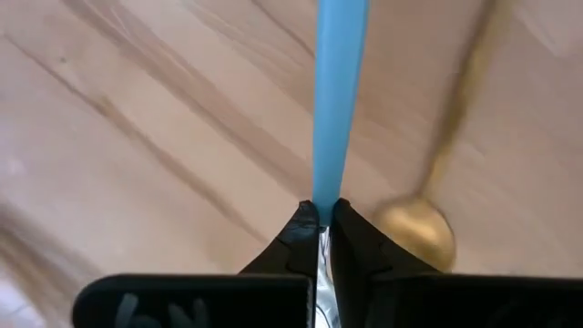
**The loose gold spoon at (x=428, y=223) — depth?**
~16.8 cm

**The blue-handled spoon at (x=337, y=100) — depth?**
~8.3 cm

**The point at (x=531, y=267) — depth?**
~16.6 cm

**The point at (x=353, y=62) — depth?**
~8.0 cm

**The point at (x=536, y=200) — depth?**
~15.1 cm

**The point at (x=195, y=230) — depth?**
~21.2 cm

